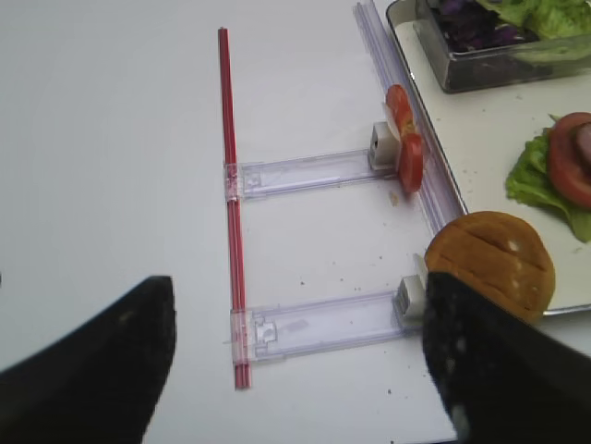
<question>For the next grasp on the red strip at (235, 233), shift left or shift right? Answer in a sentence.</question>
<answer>To line up with the red strip at (235, 233), the gripper must shift left.</answer>
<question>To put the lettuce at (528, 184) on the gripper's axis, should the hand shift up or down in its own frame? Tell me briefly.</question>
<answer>Move down.</answer>
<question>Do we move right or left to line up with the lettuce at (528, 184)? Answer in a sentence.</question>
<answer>In this image, the lettuce at (528, 184) sits on the gripper's right.</answer>
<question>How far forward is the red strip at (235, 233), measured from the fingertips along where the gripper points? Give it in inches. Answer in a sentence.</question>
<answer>The along-axis distance from the fingertips to the red strip at (235, 233) works out to 9.5 in.</answer>
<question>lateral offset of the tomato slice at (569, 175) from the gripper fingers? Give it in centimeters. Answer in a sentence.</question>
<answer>Lining my fingers up with the tomato slice at (569, 175) takes a sideways move of 20.8 cm right.</answer>
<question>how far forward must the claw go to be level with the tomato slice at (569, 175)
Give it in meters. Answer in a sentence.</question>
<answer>Depth-wise, along the approach, the tomato slice at (569, 175) lies in front of the fingers by 0.225 m.</answer>
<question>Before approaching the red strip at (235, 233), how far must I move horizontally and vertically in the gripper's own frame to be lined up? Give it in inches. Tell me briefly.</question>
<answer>It's 2.0 in left and 3.7 in down.</answer>
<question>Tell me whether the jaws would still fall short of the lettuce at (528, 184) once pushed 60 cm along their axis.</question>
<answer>No.</answer>
